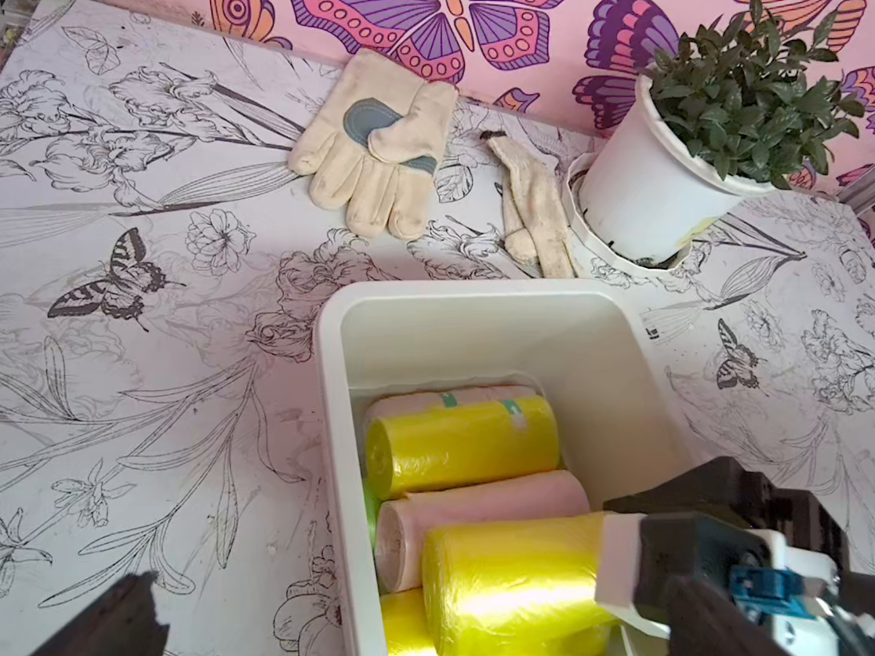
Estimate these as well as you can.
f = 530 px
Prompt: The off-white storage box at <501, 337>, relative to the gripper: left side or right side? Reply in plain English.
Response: Right, I think.

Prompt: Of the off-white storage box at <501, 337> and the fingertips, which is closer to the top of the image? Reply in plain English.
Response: The off-white storage box at <501, 337> is closer to the top edge than the fingertips.

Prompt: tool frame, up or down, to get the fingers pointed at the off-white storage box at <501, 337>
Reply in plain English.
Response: Go down.

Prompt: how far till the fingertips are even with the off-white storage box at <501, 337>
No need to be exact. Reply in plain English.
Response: About 249 millimeters.

